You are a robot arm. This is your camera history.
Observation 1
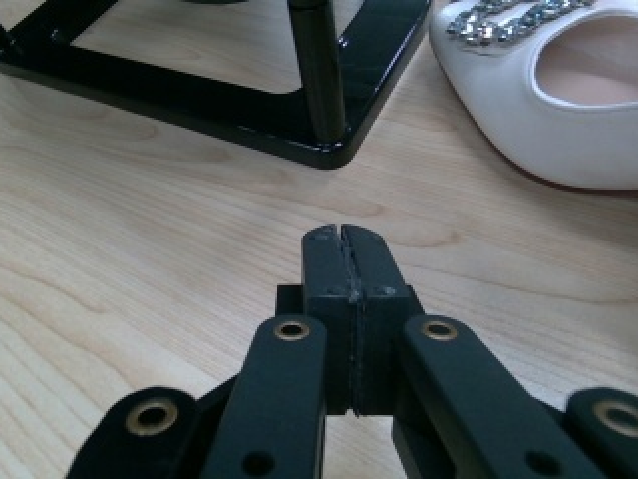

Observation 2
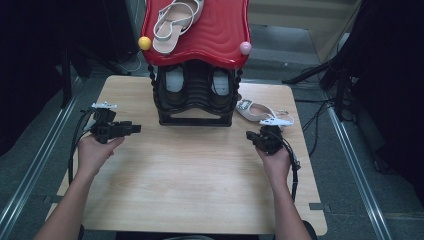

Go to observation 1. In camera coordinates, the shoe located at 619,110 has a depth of 148mm.
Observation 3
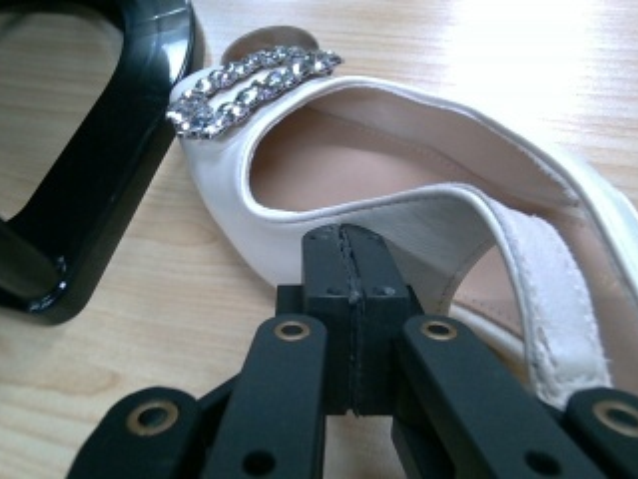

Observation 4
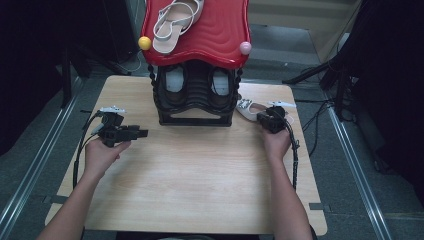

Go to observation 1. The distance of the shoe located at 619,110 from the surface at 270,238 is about 137mm.
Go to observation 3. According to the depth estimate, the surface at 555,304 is 76mm from the camera.
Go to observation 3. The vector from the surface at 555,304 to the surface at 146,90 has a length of 187mm.
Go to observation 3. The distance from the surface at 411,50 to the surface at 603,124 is 87mm.
